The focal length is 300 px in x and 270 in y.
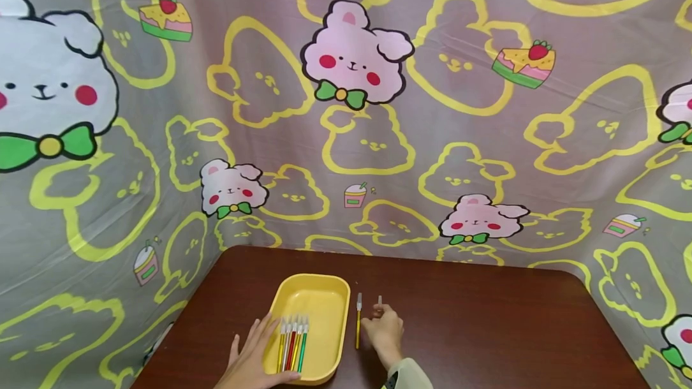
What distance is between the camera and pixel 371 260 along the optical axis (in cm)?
86.3

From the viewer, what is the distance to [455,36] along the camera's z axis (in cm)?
46.8

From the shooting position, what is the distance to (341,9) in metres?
0.489

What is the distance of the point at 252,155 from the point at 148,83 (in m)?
0.243

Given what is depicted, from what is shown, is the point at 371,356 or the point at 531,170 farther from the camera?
the point at 371,356

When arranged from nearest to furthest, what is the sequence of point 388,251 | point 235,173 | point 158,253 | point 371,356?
point 158,253 → point 371,356 → point 235,173 → point 388,251

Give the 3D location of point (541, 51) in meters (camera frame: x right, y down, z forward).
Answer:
(0.301, -0.245, 0.439)

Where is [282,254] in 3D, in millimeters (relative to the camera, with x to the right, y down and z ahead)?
(-184, 193, 894)

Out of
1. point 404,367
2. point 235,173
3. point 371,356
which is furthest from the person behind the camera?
point 235,173

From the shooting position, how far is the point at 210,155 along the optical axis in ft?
2.330

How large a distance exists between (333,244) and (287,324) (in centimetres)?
25.6

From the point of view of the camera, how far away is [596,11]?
38.4 cm

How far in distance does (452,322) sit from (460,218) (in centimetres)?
26.9

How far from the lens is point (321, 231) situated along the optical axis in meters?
0.824

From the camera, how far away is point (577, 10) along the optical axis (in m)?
0.392

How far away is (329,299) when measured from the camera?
68.6 centimetres

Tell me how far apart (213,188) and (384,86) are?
49.9 centimetres

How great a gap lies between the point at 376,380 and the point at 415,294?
230 millimetres

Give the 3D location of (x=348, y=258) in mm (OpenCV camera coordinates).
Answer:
(10, 207, 875)

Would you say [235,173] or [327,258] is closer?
[235,173]

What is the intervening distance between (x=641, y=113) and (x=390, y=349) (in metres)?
0.613

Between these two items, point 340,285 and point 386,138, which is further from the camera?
point 340,285

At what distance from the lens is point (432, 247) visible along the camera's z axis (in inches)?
31.70
